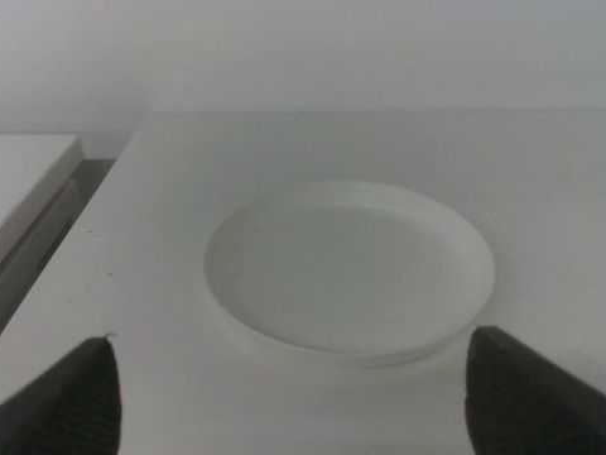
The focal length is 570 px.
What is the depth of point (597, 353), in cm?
31.7
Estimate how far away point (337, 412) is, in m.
0.291
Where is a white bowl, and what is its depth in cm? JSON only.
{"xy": [350, 273], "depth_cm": 38.2}
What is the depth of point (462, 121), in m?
0.580
